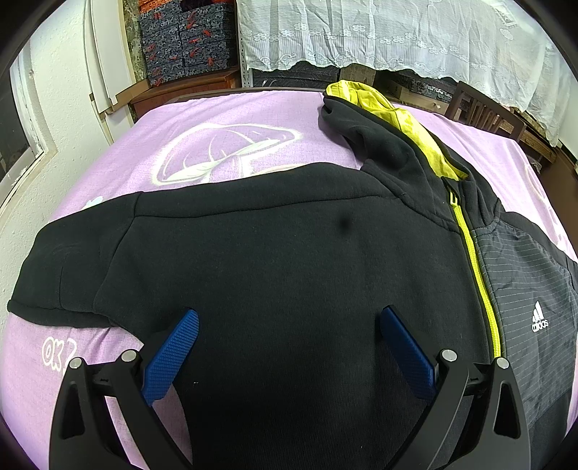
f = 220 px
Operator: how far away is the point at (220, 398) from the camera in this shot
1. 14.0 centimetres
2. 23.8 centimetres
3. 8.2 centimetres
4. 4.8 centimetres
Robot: 3.
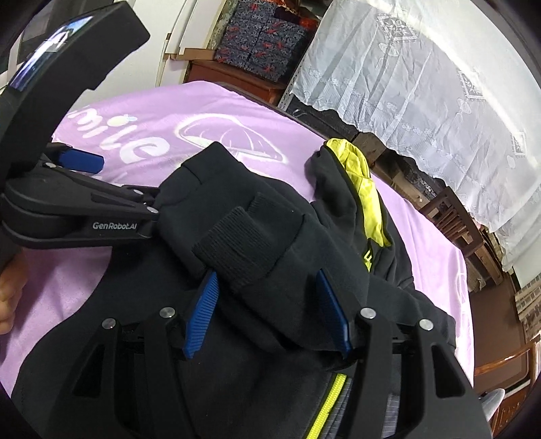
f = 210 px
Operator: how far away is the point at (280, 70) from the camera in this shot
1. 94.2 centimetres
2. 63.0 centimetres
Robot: 1.
